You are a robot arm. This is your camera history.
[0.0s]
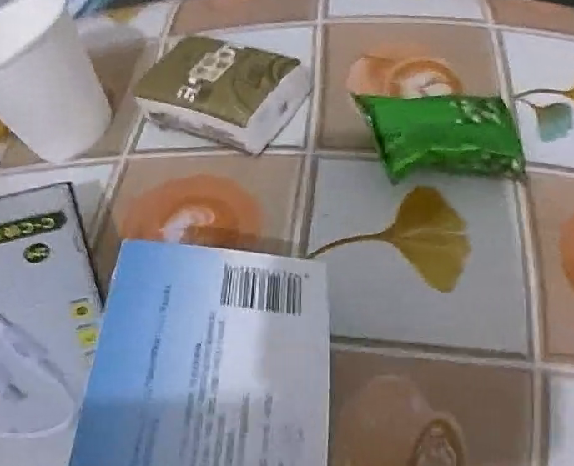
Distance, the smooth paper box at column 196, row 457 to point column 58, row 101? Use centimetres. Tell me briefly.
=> Just about 20.8 centimeters.
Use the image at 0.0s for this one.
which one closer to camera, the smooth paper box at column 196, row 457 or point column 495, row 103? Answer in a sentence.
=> The smooth paper box at column 196, row 457 is nearer the lens.
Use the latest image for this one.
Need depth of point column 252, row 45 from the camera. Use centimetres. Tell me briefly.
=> 29.6 centimeters, roughly.
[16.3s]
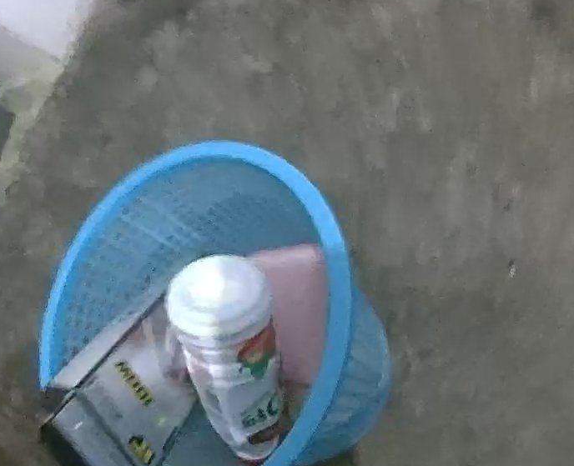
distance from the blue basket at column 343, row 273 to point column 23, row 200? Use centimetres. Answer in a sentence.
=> The distance is about 81.3 centimeters.
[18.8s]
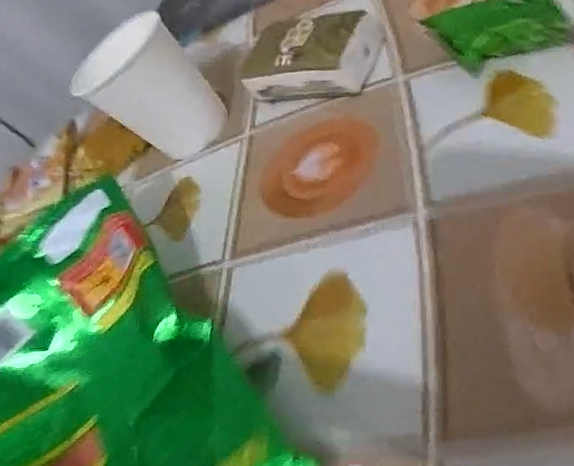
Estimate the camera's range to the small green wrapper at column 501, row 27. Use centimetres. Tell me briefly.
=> Approximately 23.4 centimeters.
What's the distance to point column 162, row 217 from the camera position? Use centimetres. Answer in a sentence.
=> I'd say 31.6 centimeters.
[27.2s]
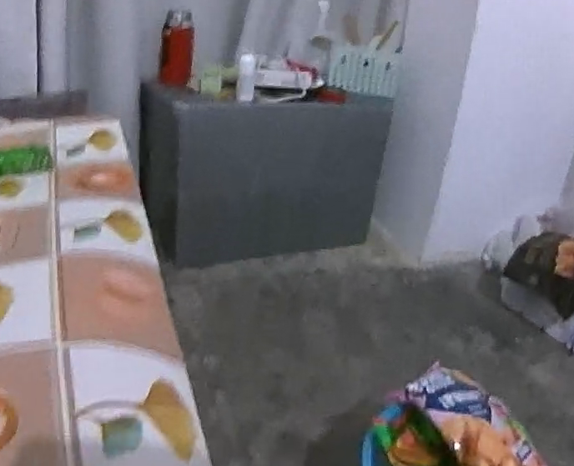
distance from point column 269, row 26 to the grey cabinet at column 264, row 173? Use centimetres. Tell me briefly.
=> Just about 49.7 centimeters.
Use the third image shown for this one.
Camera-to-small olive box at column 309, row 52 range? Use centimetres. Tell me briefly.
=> 28.5 centimeters or so.
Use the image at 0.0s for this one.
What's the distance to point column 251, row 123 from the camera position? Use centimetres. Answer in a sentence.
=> I'd estimate 24.0 centimeters.
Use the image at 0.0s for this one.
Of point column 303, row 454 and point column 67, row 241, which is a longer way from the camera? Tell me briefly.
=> point column 67, row 241
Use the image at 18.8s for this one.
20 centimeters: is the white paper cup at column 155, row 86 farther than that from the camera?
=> Yep
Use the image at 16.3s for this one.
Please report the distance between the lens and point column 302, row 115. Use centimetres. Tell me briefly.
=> 62.6 centimeters, roughly.
